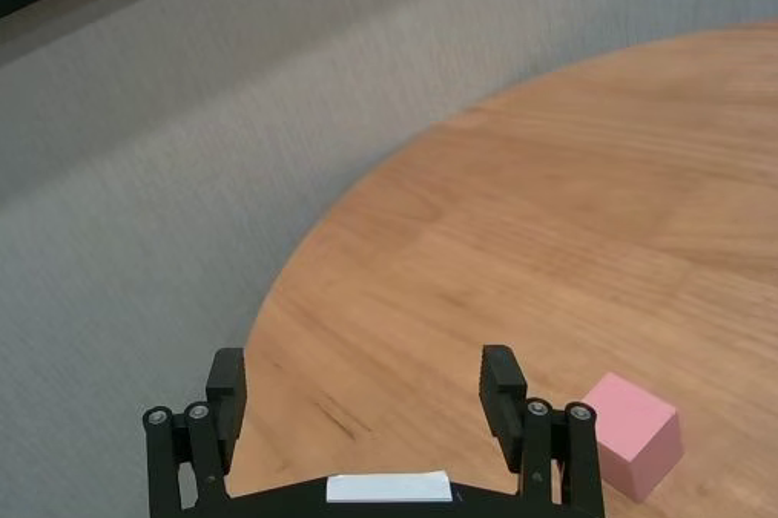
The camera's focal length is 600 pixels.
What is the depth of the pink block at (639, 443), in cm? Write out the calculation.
Physical span ≈ 4.1 cm
Opposite edges: (585, 400), (670, 468)
Span in the image = √((670 - 585)² + (468 - 400)²) = 109 px
Depth = focal length · physical span / span in the image = 600 · 4.1 / 109 = 22.6 cm
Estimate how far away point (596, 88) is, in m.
0.511
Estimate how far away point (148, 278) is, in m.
0.524
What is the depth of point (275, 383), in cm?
36.8
